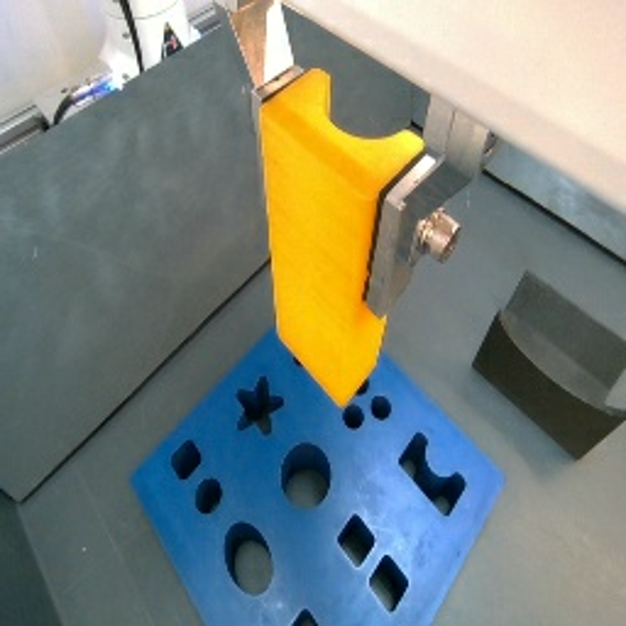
camera-to-pixel [306, 199] distance (centimeters): 13.0
the blue board located at [233, 480] camera depth (centimeters): 32.3
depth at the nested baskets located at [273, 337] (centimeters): no nested baskets in this image
